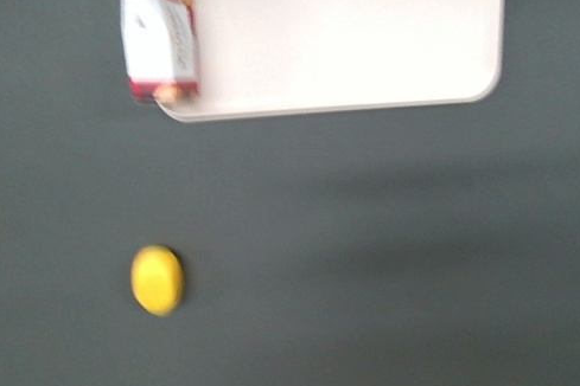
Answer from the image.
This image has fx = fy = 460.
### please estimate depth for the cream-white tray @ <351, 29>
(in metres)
0.49

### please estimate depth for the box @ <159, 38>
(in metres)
0.45

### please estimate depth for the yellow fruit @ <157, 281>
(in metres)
0.54

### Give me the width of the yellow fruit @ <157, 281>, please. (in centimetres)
6

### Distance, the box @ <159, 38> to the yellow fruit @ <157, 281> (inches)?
10

